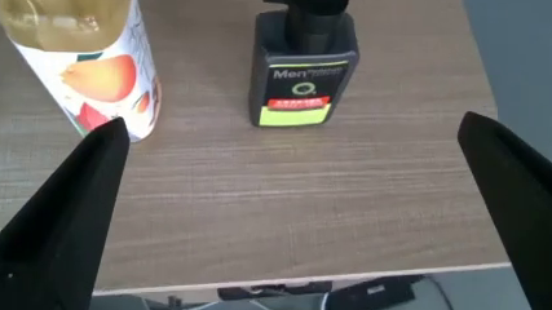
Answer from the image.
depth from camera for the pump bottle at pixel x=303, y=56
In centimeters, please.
Around 25.3 cm.
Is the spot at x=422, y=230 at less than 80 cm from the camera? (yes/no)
Yes.
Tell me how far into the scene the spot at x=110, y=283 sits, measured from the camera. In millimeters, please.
Approximately 292 mm.
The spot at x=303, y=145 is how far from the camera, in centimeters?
The depth is 34.9 cm.
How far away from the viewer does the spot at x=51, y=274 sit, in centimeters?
7.3 cm.
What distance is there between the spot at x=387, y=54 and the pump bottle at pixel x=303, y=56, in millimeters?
approx 168 mm
